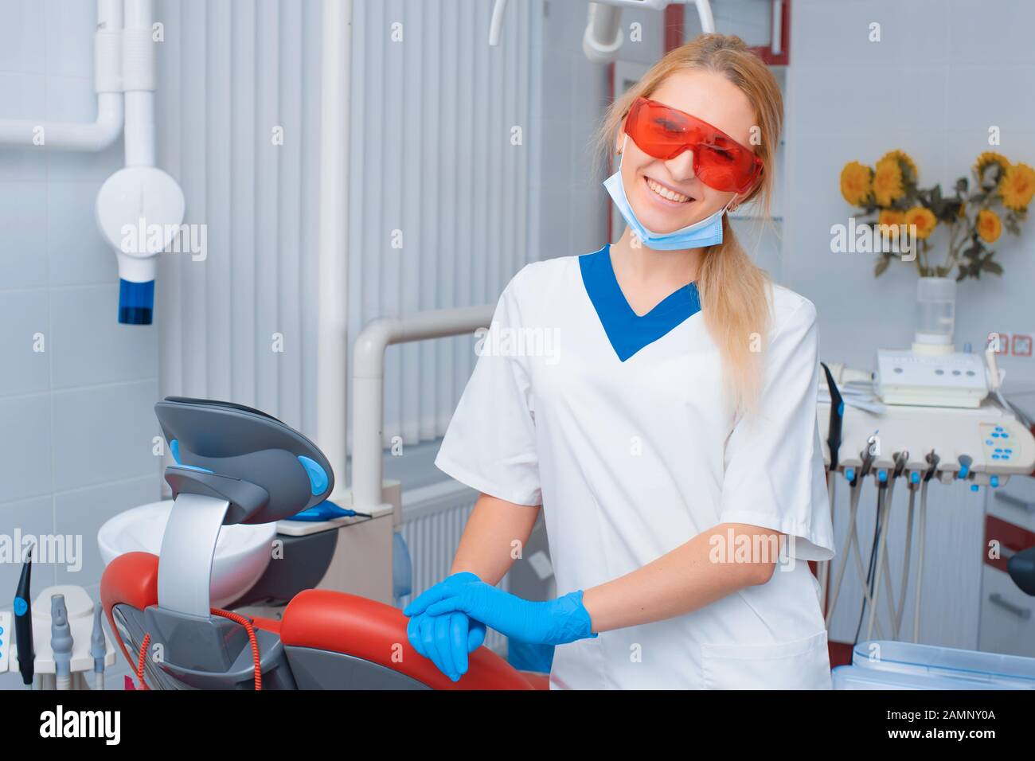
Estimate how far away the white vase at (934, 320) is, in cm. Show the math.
Opposite edges: (936, 277), (932, 353)
Physical span ~ 26.0 cm
Span in pixels = sqrt((936 - 932)**2 + (353 - 277)**2) = 76 px
Focal length ~ 1070 px
Depth = focal length * physical span / span in pixels = 1070 * 26.0 / 76 = 366.1 cm
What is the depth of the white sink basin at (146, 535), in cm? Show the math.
Opposite edges: (98, 532), (265, 570)
Physical span ~ 23.7 cm
Span in pixels = sqrt((265 - 98)**2 + (570 - 532)**2) = 171 px
Depth = focal length * physical span / span in pixels = 1070 * 23.7 / 171 = 148.3 cm
